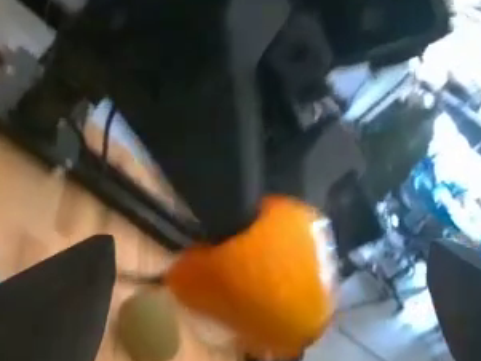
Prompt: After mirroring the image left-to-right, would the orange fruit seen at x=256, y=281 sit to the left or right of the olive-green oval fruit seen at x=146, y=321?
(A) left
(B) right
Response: A

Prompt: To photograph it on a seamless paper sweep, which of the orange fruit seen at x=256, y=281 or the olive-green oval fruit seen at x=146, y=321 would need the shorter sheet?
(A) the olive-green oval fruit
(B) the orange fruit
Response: B

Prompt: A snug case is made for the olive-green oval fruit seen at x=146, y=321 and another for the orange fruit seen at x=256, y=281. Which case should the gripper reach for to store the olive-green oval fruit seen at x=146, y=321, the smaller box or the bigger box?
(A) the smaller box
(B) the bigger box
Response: B

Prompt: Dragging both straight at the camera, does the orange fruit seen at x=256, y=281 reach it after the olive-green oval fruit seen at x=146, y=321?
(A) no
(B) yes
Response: A

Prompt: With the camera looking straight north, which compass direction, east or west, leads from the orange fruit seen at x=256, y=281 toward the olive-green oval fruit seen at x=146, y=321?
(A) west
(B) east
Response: A

